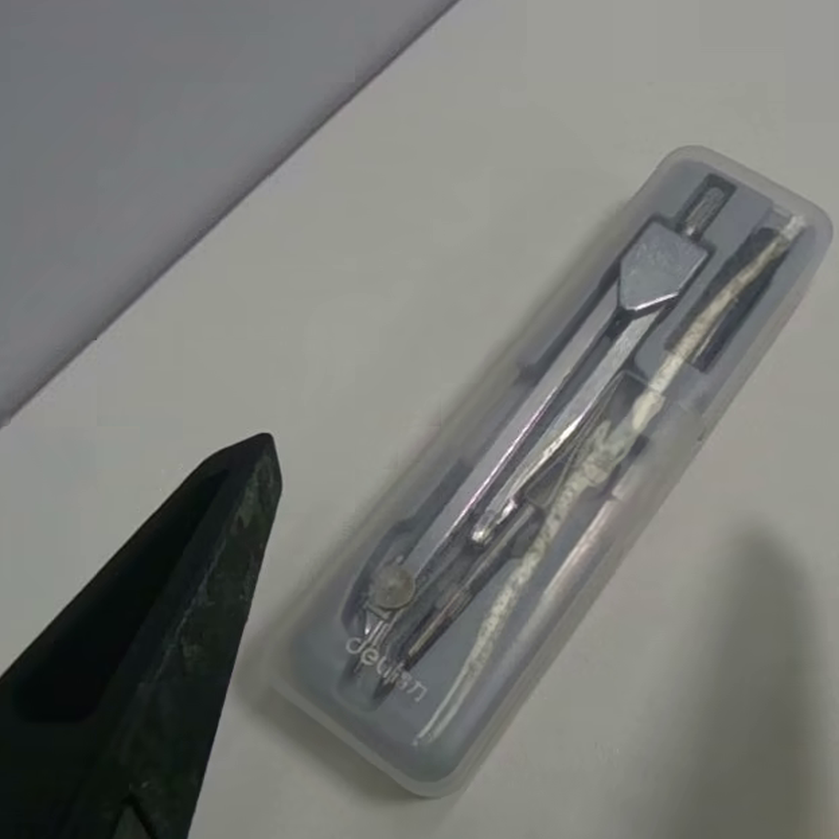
How broad is the translucent case? Answer: Somewhere near 42 mm.
What is the distance between the camera and the translucent case? Answer: Looks like 160 mm.
